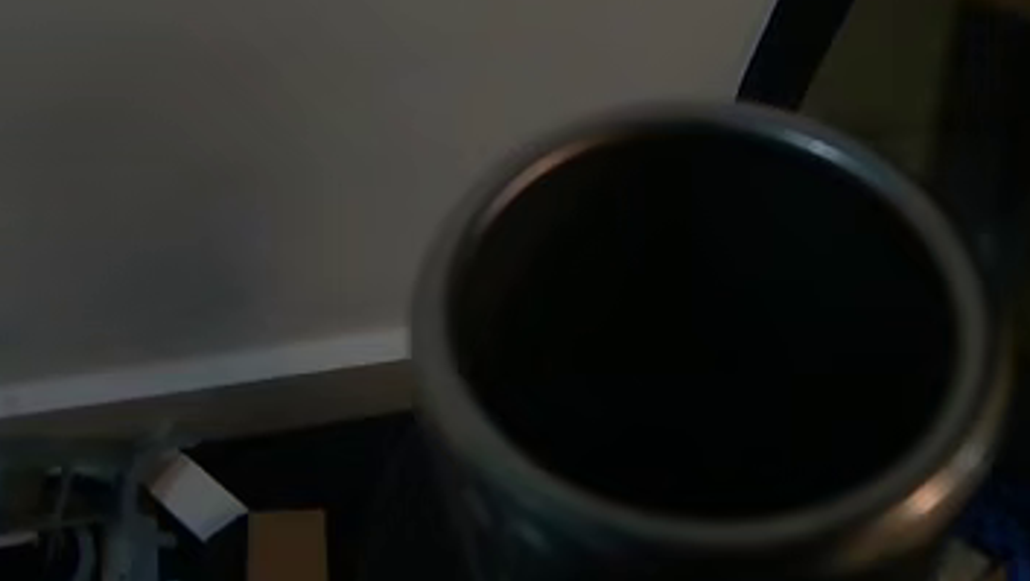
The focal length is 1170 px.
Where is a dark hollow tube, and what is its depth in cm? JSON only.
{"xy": [678, 255], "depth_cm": 9.1}
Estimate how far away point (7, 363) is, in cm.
56.8
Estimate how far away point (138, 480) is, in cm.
62.2
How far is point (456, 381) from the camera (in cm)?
7.4
